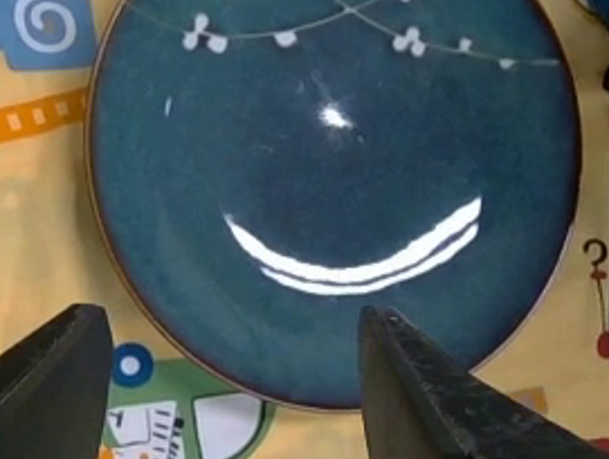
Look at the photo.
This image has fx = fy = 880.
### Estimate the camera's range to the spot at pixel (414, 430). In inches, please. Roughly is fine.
Maybe 4 inches.

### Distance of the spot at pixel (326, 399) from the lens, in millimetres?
About 353 millimetres from the camera.

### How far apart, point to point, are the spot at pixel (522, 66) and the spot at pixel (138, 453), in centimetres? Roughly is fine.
Roughly 23 centimetres in a straight line.

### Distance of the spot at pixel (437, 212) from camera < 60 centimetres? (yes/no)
Yes.

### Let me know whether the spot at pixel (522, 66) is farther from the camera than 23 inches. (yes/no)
No.

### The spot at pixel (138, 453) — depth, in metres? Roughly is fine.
The camera is 0.35 metres from the spot at pixel (138, 453).

